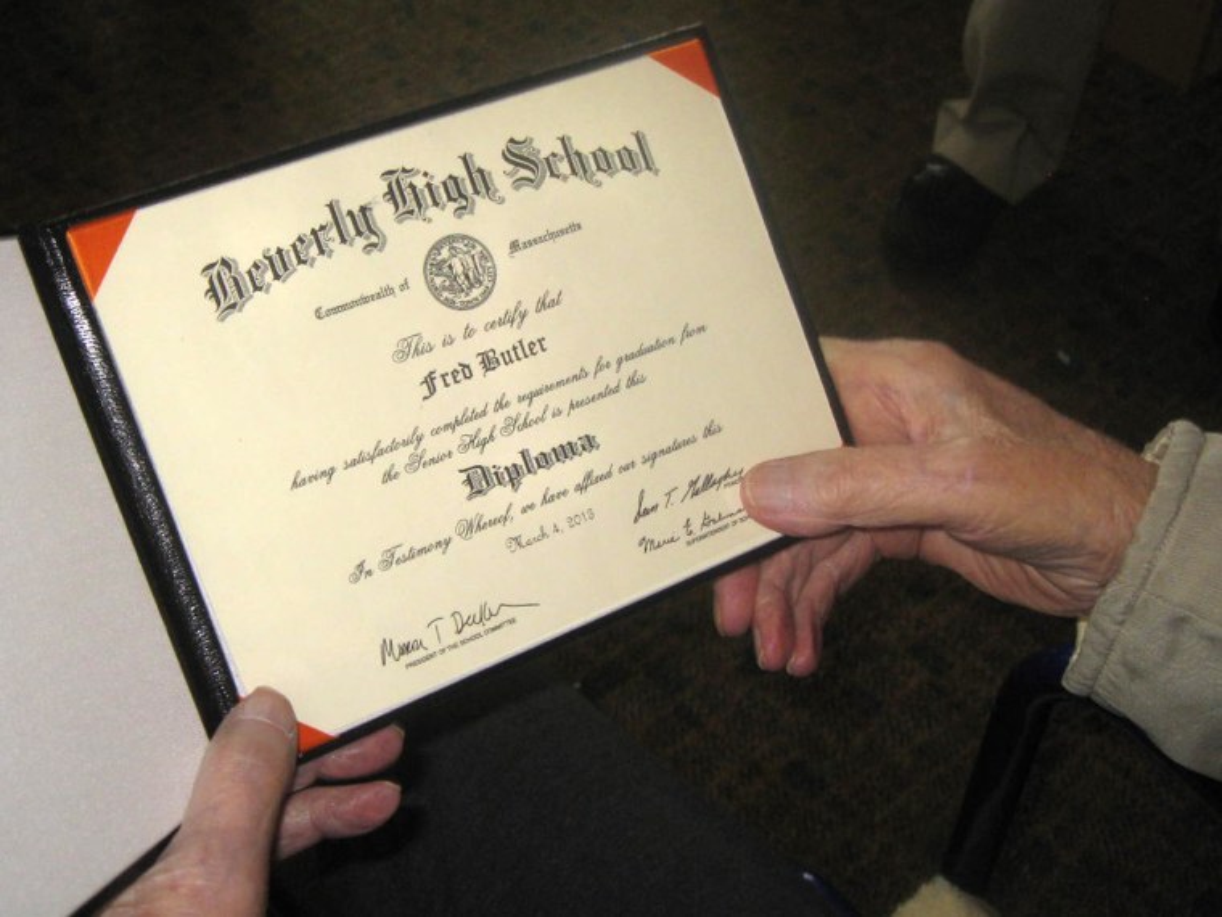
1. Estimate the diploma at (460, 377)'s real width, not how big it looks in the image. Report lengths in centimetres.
24.7
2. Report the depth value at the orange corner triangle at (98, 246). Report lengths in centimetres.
45.2
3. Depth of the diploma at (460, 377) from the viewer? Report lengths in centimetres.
47.8
